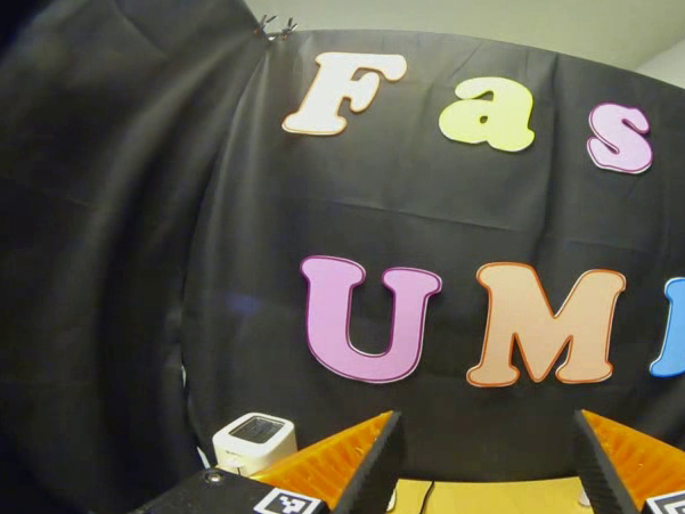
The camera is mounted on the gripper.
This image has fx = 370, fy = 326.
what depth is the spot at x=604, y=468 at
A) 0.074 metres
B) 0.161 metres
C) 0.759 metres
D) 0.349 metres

A)

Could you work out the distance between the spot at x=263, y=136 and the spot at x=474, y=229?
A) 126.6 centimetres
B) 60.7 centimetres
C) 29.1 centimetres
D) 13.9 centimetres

B)

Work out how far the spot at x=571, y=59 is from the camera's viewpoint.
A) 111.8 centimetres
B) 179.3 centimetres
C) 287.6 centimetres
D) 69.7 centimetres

D)

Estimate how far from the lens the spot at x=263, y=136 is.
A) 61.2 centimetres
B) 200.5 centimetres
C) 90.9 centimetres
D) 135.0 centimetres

C)

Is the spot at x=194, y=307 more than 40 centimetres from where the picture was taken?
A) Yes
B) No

A)

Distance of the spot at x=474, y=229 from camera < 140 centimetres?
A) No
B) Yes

B)

